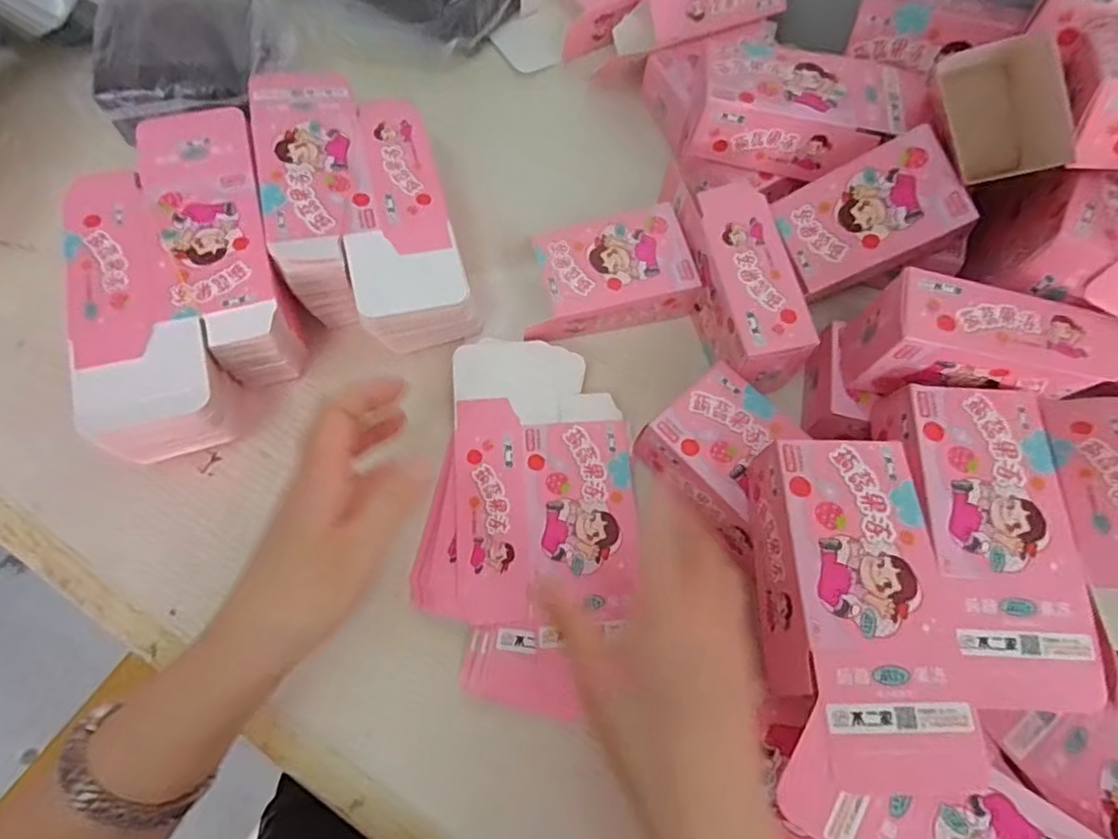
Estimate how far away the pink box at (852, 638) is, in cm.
31.8
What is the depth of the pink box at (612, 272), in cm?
44.1
